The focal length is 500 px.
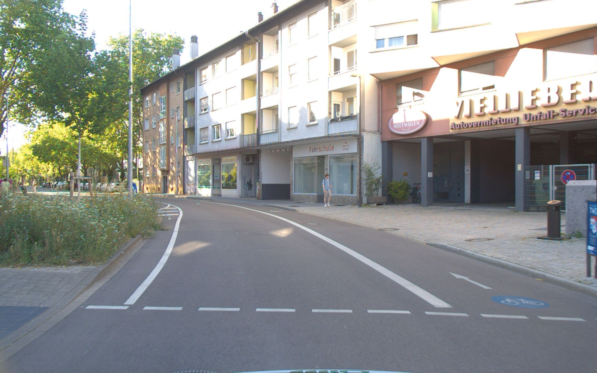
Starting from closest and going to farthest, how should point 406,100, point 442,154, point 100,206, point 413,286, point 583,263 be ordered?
point 413,286, point 583,263, point 100,206, point 406,100, point 442,154

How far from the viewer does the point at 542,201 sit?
2163 centimetres

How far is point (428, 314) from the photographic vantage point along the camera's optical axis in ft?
22.1

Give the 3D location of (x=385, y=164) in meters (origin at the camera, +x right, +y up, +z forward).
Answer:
(4.78, 1.07, 29.42)

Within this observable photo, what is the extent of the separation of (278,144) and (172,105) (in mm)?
22987

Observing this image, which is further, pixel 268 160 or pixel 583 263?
pixel 268 160

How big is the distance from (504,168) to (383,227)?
49.9 ft

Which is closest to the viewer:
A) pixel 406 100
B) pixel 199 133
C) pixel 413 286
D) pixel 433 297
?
pixel 433 297

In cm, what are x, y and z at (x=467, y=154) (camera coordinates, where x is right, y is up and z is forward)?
(941, 162, 2879)

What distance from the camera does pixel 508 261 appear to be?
428 inches

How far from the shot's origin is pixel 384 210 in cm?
2453

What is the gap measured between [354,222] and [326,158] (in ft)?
39.9

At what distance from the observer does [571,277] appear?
9089 millimetres

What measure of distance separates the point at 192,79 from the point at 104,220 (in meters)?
43.6

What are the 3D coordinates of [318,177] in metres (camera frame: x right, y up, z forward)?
(1.00, 0.38, 33.05)

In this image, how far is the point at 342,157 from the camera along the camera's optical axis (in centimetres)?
3151

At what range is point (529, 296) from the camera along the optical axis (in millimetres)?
8111

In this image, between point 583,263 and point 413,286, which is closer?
point 413,286

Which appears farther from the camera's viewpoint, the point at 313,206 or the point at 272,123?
the point at 272,123

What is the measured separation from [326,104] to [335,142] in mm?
2472

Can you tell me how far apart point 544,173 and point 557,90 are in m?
4.32

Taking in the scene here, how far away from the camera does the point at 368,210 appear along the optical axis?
2523cm

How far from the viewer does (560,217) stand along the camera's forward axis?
12.5m
